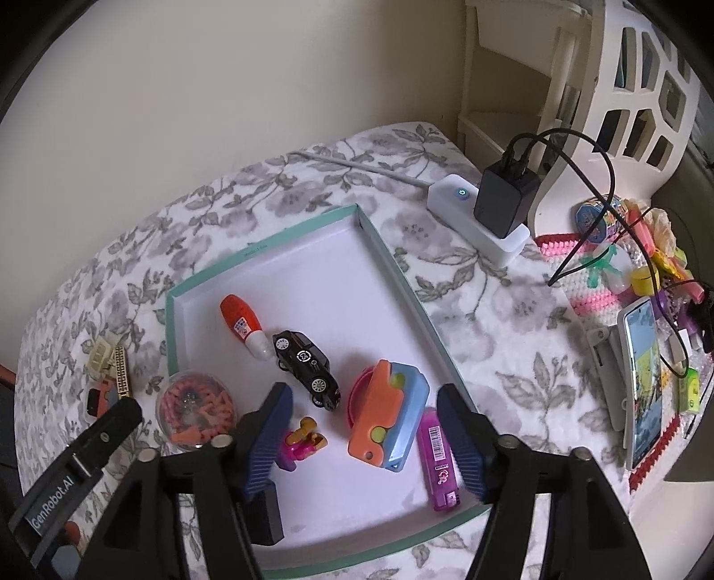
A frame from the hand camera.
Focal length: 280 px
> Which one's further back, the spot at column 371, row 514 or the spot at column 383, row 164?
The spot at column 383, row 164 is the more distant one.
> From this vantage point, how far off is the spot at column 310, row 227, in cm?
Roughly 27.1 centimetres.
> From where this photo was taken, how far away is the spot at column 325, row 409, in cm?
The spot at column 325, row 409 sits about 21.2 centimetres away.
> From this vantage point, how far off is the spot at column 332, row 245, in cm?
Estimated at 28.0 centimetres.
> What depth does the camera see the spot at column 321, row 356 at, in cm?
The depth is 20.8 centimetres.
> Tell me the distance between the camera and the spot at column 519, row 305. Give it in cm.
Close to 23.5 centimetres.
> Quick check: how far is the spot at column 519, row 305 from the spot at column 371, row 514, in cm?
Approximately 22.7 centimetres.
